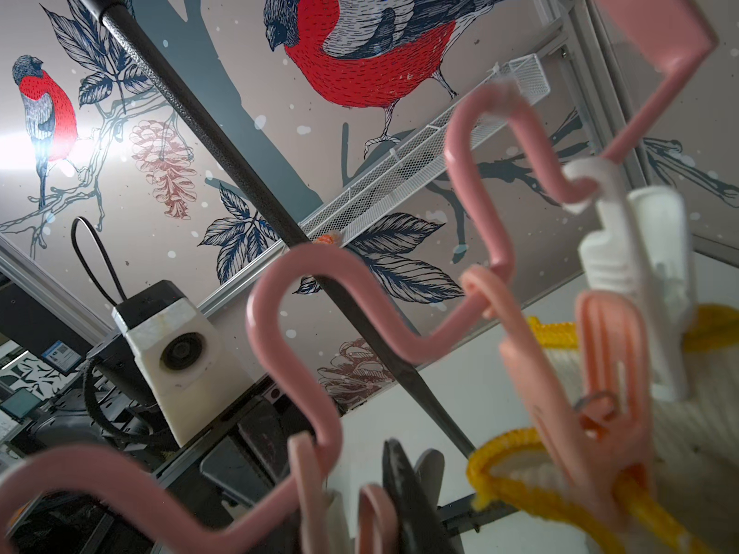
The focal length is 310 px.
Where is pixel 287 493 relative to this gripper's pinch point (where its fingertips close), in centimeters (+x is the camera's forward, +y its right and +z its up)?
(-2.4, -1.2, 0.3)

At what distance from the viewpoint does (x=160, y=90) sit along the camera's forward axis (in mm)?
190

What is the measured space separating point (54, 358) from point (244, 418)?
36.67 inches

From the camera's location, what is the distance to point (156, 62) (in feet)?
0.598

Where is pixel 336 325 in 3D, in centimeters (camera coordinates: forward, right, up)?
(70.6, -7.6, -10.3)

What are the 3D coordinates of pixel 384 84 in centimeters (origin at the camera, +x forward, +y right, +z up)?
(52.2, 2.3, 30.0)

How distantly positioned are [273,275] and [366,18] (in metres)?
0.567

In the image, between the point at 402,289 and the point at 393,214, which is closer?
the point at 393,214

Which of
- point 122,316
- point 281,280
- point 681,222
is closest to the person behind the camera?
point 281,280

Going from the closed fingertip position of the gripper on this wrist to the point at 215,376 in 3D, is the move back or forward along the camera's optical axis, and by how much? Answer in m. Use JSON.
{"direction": "forward", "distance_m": 0.077}

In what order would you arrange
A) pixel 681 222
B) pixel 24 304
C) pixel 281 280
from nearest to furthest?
pixel 281 280
pixel 681 222
pixel 24 304

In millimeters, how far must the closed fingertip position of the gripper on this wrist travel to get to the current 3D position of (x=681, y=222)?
118

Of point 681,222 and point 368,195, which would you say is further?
point 368,195

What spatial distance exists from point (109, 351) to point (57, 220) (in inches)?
23.27

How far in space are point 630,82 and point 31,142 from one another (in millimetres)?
1007

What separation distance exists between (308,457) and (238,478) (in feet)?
0.315

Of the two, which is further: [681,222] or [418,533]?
[681,222]

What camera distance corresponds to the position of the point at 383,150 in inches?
22.13

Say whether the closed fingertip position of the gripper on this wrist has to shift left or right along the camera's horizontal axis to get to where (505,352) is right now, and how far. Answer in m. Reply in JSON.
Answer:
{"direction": "right", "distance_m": 0.040}

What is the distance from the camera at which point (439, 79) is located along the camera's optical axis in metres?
0.523

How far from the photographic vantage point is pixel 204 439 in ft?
0.558

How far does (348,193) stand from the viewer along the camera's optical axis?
0.548 metres

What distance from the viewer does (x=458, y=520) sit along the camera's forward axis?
0.412 m

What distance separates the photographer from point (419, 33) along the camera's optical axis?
49.6cm

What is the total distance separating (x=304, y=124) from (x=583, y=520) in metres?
0.574

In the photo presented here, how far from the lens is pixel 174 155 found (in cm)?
54.5

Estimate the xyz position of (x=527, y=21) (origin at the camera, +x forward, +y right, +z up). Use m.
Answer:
(0.496, 0.240, 0.367)
